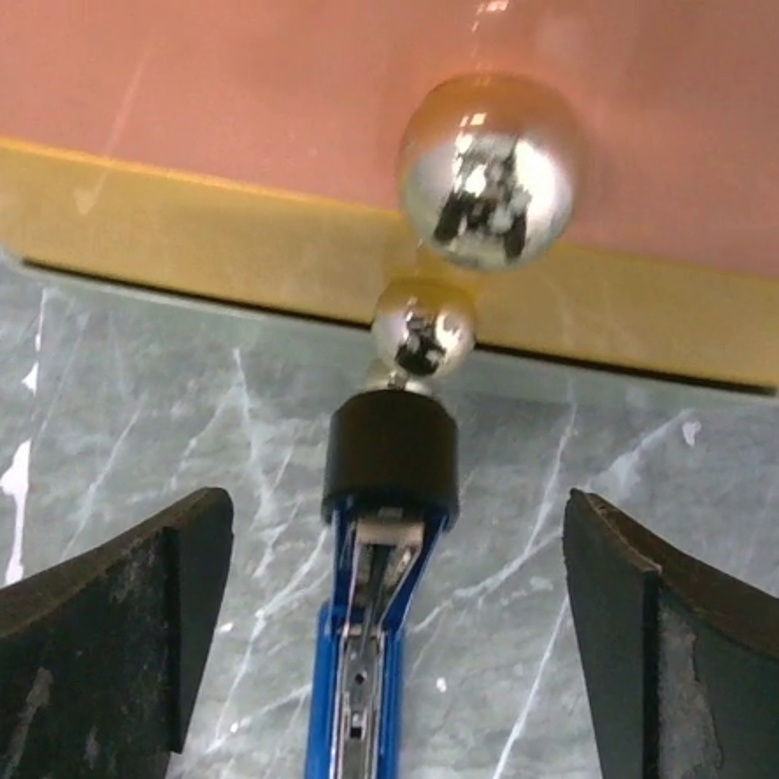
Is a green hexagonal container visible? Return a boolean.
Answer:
false
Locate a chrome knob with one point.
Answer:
column 488, row 167
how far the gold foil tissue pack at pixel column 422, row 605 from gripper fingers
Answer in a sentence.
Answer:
The camera can't see the gold foil tissue pack from here.
